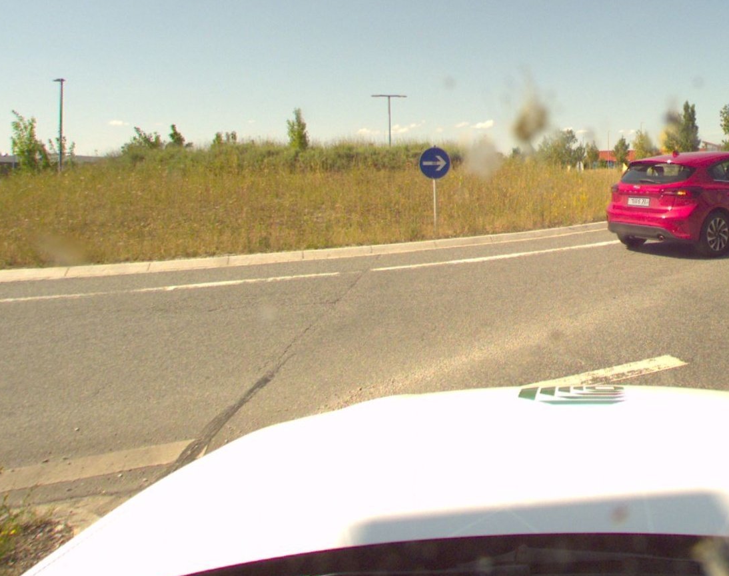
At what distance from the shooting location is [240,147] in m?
18.7

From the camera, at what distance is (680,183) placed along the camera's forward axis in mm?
7795

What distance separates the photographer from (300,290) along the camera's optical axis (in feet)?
26.1

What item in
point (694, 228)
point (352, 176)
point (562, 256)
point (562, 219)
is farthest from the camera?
point (352, 176)

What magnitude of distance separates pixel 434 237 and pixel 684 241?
446 cm

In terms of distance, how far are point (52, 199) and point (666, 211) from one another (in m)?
12.3

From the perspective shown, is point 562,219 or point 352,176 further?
point 352,176

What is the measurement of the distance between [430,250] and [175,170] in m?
7.53

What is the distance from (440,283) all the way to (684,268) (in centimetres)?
298

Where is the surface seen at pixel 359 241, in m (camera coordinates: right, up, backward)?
(-0.05, 0.74, -11.18)

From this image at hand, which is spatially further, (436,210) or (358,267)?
(436,210)

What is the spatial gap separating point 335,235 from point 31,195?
26.7 ft

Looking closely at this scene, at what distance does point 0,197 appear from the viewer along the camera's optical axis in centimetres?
1778

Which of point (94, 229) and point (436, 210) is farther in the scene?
point (436, 210)

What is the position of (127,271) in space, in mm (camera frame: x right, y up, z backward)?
(-3088, 328, -10428)

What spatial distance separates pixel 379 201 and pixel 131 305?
6818 millimetres

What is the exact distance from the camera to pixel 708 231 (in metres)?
7.86

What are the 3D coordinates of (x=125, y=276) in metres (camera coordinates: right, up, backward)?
(-3.00, 0.25, -10.08)

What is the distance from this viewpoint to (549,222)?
11935 mm

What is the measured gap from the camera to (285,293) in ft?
26.1

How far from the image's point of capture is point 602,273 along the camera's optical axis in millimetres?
7613

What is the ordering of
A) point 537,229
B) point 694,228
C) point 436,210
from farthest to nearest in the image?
point 436,210 → point 537,229 → point 694,228

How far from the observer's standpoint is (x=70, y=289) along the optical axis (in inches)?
373
